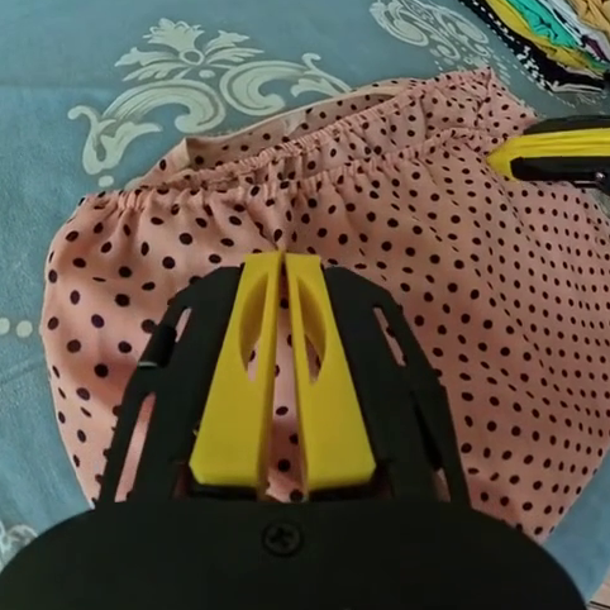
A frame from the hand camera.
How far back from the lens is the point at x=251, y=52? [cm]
Its depth is about 36.8 cm.
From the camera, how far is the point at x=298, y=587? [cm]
Roughly 4.5 cm.
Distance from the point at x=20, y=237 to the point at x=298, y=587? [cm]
Close to 32.5 cm.
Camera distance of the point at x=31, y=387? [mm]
I'd say 215 mm.
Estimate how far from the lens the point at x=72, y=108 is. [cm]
Approximately 28.2 cm.
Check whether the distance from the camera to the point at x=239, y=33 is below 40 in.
Yes
